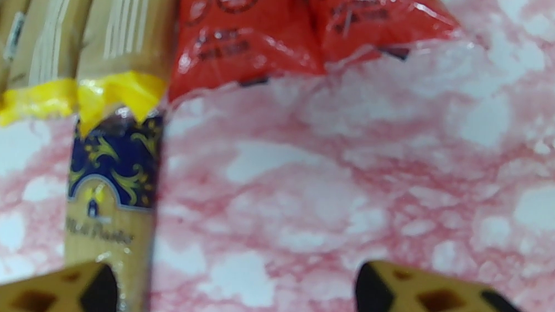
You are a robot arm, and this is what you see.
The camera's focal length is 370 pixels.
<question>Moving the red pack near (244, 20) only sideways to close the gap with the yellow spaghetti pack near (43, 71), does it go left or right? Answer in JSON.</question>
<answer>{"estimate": "left"}</answer>
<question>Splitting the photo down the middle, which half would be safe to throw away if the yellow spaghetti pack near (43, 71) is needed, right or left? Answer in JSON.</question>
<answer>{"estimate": "right"}</answer>
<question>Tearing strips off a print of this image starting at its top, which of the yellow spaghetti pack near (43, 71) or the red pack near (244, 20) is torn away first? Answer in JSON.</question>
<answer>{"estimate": "the red pack"}</answer>
